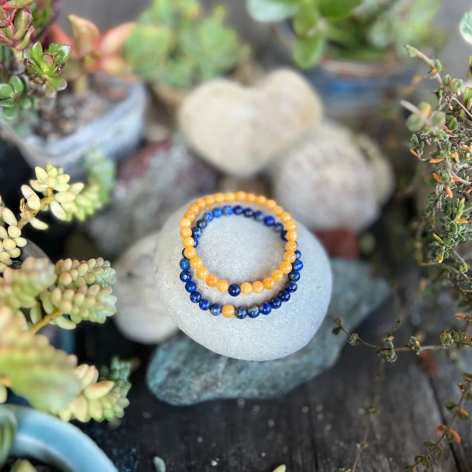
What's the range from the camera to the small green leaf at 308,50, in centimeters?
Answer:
I'd say 52.4 cm.
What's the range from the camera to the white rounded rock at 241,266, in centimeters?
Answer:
I'd say 41.7 cm.
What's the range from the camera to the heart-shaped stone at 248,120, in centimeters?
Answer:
I'd say 54.0 cm.
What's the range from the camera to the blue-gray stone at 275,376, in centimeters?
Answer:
I'd say 45.5 cm.
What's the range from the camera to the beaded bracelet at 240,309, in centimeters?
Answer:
I'd say 40.6 cm.
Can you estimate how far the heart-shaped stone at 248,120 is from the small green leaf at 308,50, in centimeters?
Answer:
They're about 6.7 cm apart.
